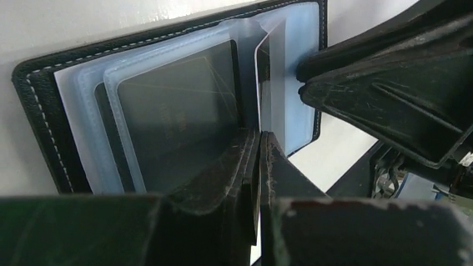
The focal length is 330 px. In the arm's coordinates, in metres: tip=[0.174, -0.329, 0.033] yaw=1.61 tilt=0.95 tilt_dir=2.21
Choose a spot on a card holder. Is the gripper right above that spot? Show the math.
Card holder: at (39, 81)
Going straight down, the gripper lands at: (238, 124)
Offset right in the image ~ -0.073 m
Offset up in the image ~ 0.043 m
Image right, in the arm's axes = (cos(yaw), sin(yaw)) = (cos(1.61), sin(1.61)) = (-0.039, 0.999)
Image up, in the arm's axes = (-sin(yaw), cos(yaw)) = (-0.999, -0.039)
Move = offset right * image right + offset up * image up = -0.073 * (-0.039, 0.999) + 0.043 * (-0.999, -0.039) = (-0.040, -0.075) m
New position = tip + move = (0.174, -0.329) + (-0.040, -0.075) = (0.134, -0.404) m
Length of the move = sqrt((-0.040)**2 + (-0.075)**2) = 0.085 m
Lined up (within 0.02 m)? 0.085 >= 0.02, so no
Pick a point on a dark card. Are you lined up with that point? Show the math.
Dark card: at (180, 106)
Going straight down, the gripper lands at: (238, 124)
Offset right in the image ~ -0.030 m
Offset up in the image ~ 0.020 m
Image right, in the arm's axes = (cos(yaw), sin(yaw)) = (cos(1.61), sin(1.61)) = (-0.039, 0.999)
Image up, in the arm's axes = (-sin(yaw), cos(yaw)) = (-0.999, -0.039)
Move = offset right * image right + offset up * image up = -0.030 * (-0.039, 0.999) + 0.020 * (-0.999, -0.039) = (-0.019, -0.031) m
New position = tip + move = (0.174, -0.329) + (-0.019, -0.031) = (0.155, -0.360) m
Length of the move = sqrt((-0.019)**2 + (-0.031)**2) = 0.036 m
Lined up (within 0.02 m)? 0.036 >= 0.02, so no
